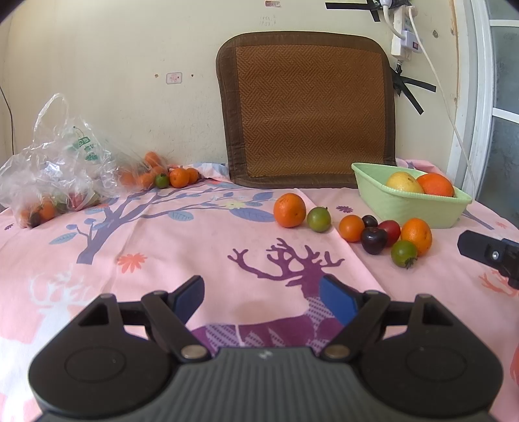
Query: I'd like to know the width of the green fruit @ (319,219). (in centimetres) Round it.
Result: Maybe 3 cm.
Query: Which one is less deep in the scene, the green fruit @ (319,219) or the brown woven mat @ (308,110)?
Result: The green fruit is nearer the lens.
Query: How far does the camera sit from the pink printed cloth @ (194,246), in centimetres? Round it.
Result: 24 cm from the camera.
